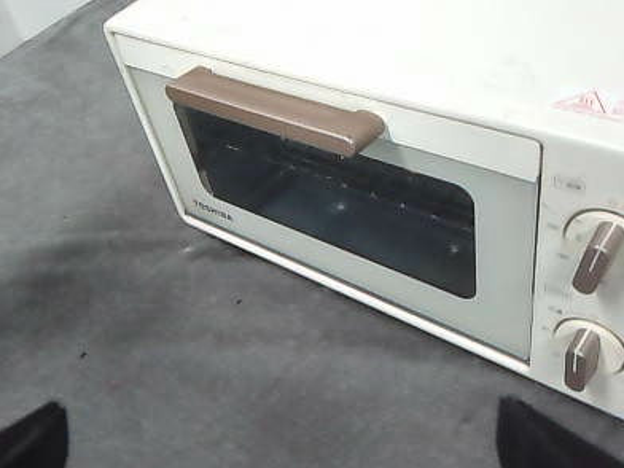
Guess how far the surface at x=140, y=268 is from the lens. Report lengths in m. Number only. 0.588
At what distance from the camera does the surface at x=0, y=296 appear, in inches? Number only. 23.2
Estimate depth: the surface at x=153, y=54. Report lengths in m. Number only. 0.451
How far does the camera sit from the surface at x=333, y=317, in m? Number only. 0.517
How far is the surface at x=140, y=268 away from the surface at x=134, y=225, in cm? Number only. 5.7
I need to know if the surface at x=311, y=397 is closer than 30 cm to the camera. No
